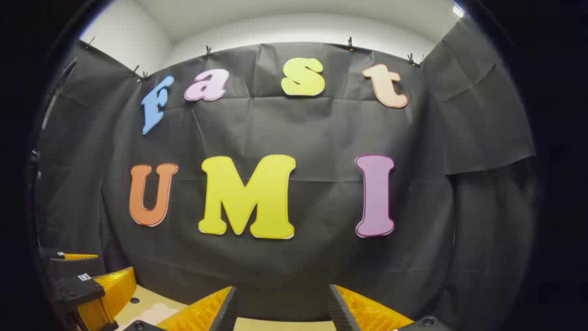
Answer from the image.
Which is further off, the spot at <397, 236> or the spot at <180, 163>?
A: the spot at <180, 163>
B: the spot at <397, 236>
A
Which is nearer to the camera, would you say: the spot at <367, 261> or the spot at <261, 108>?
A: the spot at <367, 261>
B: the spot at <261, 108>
A
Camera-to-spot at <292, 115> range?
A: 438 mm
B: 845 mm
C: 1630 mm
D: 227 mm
B
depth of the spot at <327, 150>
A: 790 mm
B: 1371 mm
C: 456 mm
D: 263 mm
A
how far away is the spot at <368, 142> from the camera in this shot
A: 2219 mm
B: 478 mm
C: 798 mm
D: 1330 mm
C
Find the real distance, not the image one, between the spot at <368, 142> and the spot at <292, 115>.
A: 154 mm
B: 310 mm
B
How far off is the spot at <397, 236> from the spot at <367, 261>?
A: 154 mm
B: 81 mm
A
